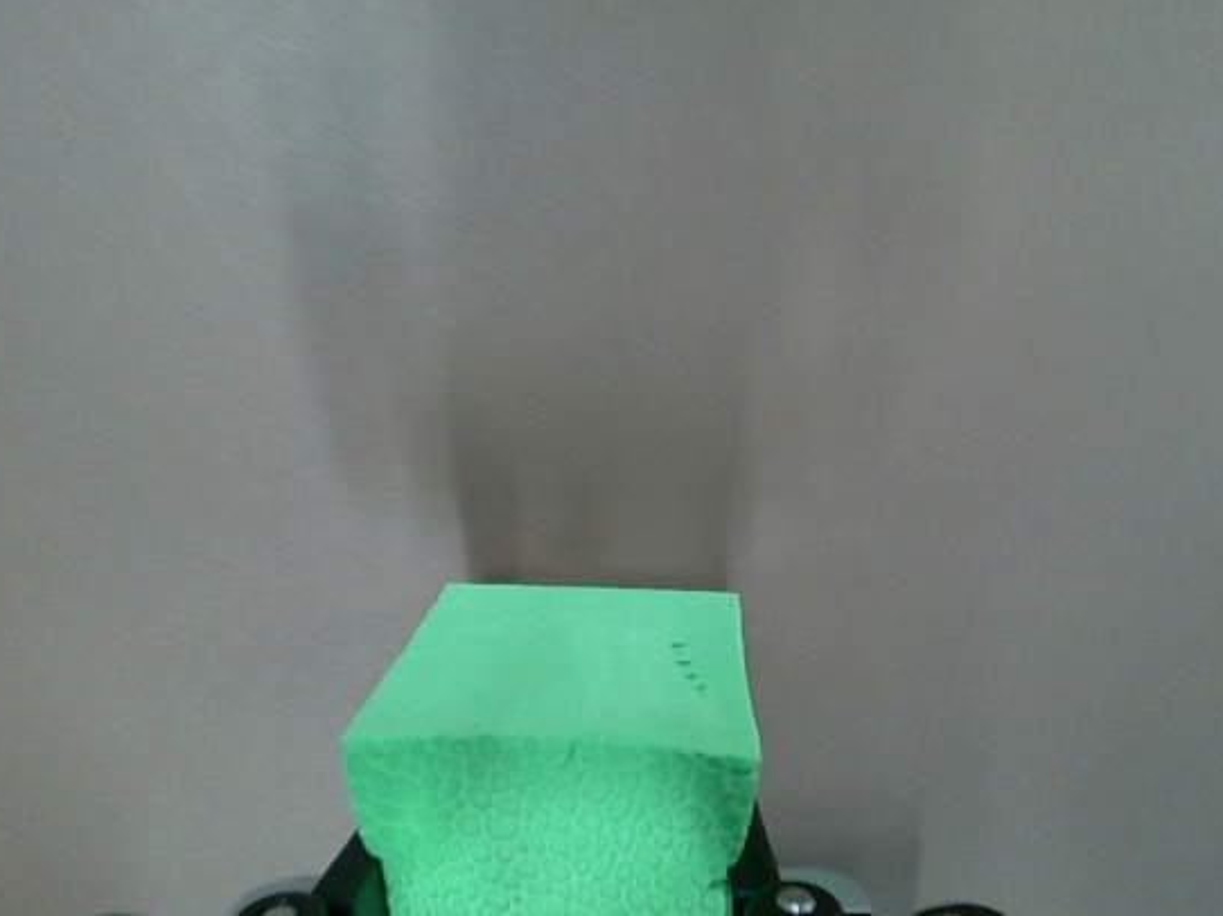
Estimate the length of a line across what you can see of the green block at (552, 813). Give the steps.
Real size ≈ 5.6 cm
Endpoints: (357, 813), (750, 813)
Size in pixels = 750 − 357 = 393 px
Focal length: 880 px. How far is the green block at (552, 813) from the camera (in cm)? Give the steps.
Depth = focal length × real size ÷ size in pixels = 880 × 5.6 ÷ 393 = 12.5 cm
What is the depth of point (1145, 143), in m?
0.195
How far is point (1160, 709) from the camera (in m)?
0.231
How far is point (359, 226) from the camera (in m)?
0.183
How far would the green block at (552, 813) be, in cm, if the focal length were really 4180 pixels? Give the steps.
Depth = focal length × real size ÷ size in pixels = 4180 × 5.6 ÷ 393 = 59.6 cm
